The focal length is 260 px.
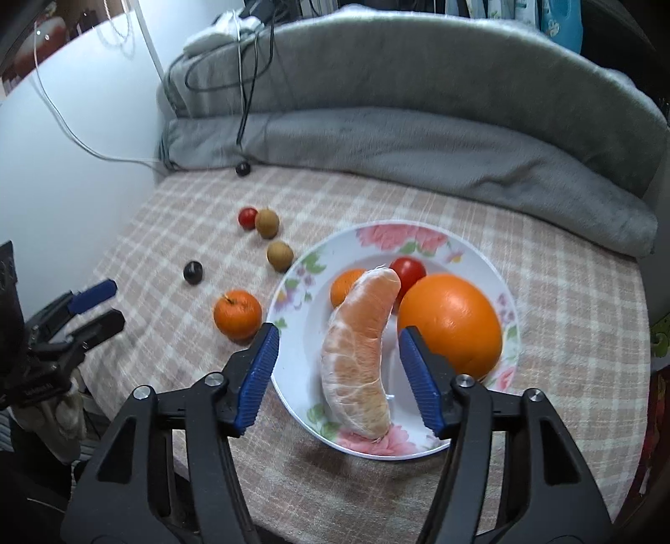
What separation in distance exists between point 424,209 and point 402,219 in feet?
0.097

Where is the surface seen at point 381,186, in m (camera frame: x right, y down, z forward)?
(0.053, -0.091, 0.292)

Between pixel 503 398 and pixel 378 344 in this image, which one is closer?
pixel 503 398

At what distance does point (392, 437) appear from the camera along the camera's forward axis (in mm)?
124

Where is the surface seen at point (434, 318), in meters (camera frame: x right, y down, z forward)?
(0.052, 0.029, 0.130)

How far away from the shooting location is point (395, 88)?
0.246 m

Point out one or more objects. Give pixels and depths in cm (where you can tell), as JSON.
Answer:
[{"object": "floral plate", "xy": [418, 239], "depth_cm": 20.6}, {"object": "peeled pomelo segment", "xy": [360, 356], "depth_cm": 14.5}, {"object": "cherry tomato", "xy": [408, 272], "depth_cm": 18.5}, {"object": "small tangerine", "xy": [345, 285]}]

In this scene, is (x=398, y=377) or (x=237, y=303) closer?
(x=398, y=377)

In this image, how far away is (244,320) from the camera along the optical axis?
0.189 m

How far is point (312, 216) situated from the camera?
280 millimetres

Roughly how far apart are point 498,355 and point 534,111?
0.847 feet

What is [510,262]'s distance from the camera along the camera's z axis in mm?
208

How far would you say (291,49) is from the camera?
0.240 metres

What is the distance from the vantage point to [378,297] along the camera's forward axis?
0.153 metres

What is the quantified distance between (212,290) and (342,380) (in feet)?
0.562

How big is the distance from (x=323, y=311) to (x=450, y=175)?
20.0 cm

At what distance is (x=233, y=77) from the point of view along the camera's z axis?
0.984 ft

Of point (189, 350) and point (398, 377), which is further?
point (189, 350)
